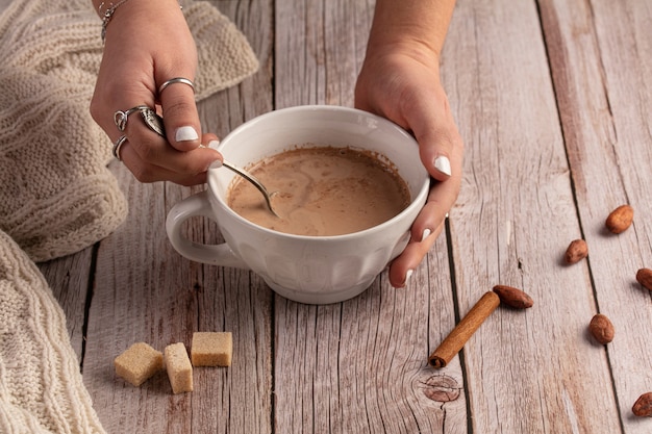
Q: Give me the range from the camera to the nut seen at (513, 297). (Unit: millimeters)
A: Seen from the camera, the nut seen at (513, 297) lies at a depth of 779 mm.
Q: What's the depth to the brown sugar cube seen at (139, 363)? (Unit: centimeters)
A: The brown sugar cube seen at (139, 363) sits 74.5 cm from the camera.
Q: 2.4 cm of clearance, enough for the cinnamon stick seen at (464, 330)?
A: Yep.
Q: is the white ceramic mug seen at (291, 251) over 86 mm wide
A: Yep.
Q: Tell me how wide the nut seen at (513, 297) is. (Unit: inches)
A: The true width of the nut seen at (513, 297) is 0.4 in.
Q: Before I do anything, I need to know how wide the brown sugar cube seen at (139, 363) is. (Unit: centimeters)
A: A gripper closing on the brown sugar cube seen at (139, 363) needs an opening of about 2.1 cm.
